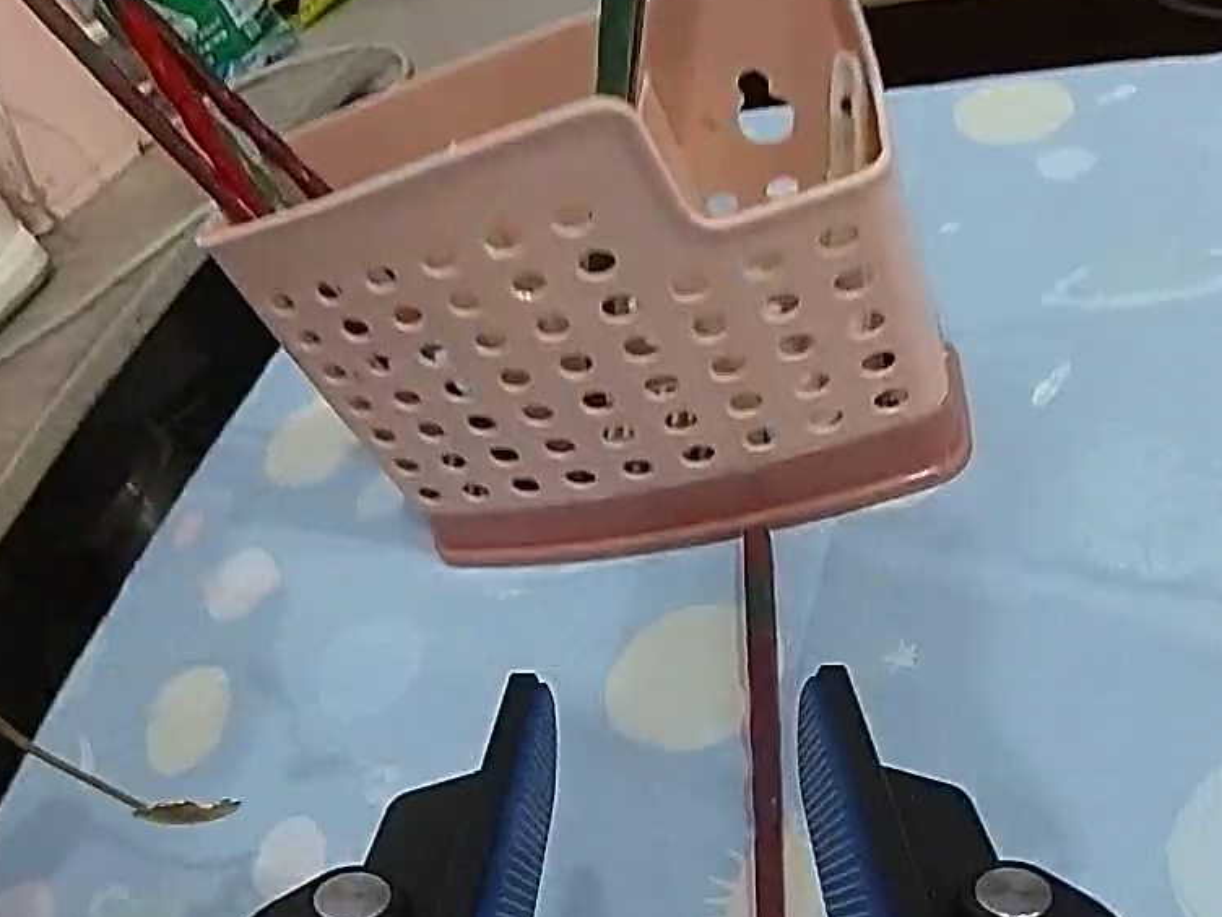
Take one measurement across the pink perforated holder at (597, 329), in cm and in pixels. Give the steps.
Actual span ~ 15.8 cm
Edge pixels: (508, 44), (653, 549)
Span in pixels = sqrt((653 - 508)**2 + (549 - 44)**2) = 525 px
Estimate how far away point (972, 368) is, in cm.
31.2
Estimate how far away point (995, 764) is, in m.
0.224
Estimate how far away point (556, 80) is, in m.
0.269
